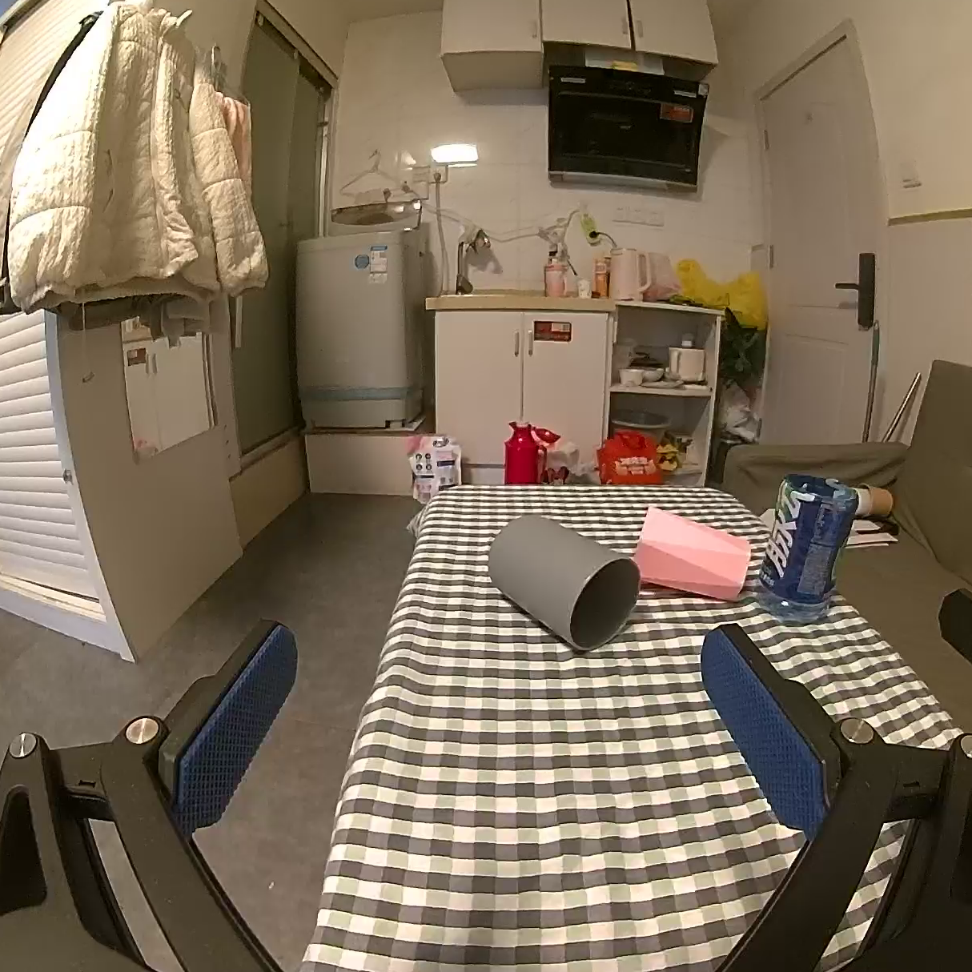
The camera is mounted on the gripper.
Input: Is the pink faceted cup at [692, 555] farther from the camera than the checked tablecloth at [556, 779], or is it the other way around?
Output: The pink faceted cup.
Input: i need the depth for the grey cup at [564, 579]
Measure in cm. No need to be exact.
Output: ~32 cm.
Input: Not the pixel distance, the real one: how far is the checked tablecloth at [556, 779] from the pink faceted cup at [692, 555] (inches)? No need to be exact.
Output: ~9 in.
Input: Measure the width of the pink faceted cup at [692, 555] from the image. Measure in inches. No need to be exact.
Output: ~2 in.
